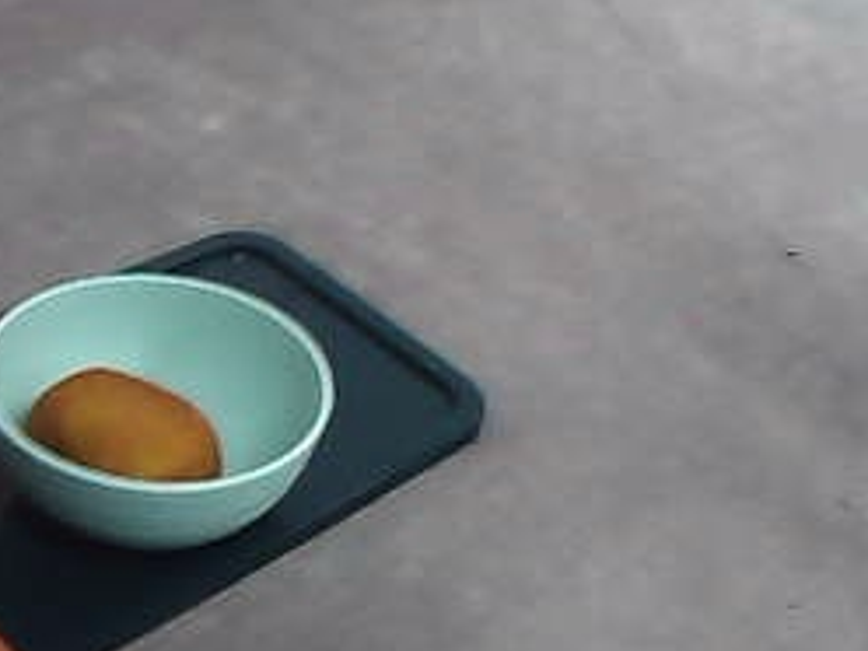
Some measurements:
Please tell me the depth of the golden oval fruit at pixel (127, 428) as seen from the camera. I need it in mm.
=> The camera is separated from the golden oval fruit at pixel (127, 428) by 549 millimeters.
Next: overall length of the golden oval fruit at pixel (127, 428). I need it in mm.
=> The true length of the golden oval fruit at pixel (127, 428), not its pixel size, is 65 millimeters.
